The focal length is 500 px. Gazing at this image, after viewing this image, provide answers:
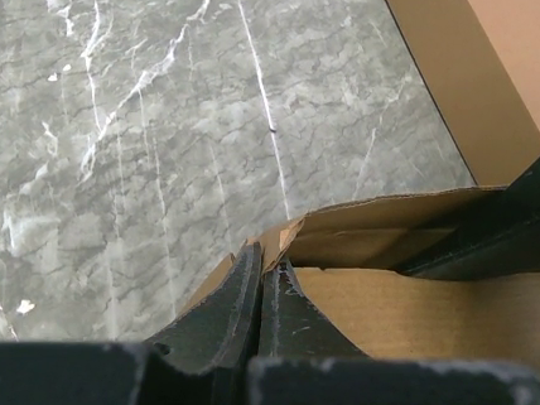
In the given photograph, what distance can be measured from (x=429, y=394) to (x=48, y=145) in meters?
0.252

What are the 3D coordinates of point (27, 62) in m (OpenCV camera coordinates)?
(-0.127, -0.074, 0.262)

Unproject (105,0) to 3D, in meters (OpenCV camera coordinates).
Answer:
(-0.099, -0.121, 0.299)

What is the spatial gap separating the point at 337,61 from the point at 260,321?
303 mm

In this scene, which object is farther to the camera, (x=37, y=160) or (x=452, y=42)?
(x=452, y=42)

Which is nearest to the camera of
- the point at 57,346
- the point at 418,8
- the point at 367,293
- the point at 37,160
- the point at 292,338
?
the point at 57,346

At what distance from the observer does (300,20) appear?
367 mm

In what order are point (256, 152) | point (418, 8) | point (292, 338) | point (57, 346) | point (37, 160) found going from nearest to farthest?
point (57, 346), point (292, 338), point (37, 160), point (256, 152), point (418, 8)

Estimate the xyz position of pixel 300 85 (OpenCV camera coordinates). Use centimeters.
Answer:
(2.1, -8.0, 33.9)

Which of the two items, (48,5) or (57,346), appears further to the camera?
(48,5)

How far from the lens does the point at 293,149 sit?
12.32 inches

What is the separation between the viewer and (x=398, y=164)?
1.138ft

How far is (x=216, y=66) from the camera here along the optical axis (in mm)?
315

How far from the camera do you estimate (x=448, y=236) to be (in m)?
0.175

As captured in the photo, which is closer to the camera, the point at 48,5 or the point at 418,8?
the point at 48,5

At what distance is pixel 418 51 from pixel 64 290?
321 millimetres

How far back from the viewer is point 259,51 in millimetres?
336

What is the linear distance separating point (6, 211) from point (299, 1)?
258mm

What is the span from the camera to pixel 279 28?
35.4cm

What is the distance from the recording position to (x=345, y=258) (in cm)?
18.9

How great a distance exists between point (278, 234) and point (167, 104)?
0.175 metres

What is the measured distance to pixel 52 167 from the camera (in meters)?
0.245

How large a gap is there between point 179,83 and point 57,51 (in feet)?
0.223
